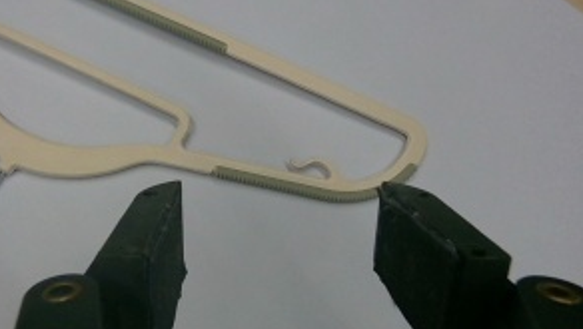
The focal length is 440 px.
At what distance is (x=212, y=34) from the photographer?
27.8cm

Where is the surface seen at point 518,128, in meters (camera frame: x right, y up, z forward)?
(0.145, 0.023, 0.299)

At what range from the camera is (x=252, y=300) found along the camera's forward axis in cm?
22.0

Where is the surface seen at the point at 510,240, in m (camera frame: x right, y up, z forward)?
(0.126, -0.045, 0.265)

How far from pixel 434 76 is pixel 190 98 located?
0.16 meters

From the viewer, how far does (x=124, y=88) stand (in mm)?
251

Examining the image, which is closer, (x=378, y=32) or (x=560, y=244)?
(x=560, y=244)

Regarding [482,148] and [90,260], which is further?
[482,148]

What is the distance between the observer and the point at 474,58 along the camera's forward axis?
31.6cm

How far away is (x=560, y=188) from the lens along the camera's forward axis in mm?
287

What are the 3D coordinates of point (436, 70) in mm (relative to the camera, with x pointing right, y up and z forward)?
(95, 62, 305)

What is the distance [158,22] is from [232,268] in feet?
0.54

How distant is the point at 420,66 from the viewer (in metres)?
0.30

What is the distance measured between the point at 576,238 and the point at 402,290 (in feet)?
0.77

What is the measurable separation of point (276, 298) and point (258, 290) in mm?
10

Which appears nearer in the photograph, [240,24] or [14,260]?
[14,260]

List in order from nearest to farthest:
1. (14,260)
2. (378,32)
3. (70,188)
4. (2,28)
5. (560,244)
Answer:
1. (14,260)
2. (70,188)
3. (2,28)
4. (560,244)
5. (378,32)

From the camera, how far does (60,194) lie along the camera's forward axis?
0.22 m

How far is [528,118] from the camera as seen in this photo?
30.5cm

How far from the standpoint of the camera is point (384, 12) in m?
0.32

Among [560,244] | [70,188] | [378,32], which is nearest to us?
[70,188]

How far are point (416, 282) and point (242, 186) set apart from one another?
0.542 feet

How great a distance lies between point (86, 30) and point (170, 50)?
54 mm
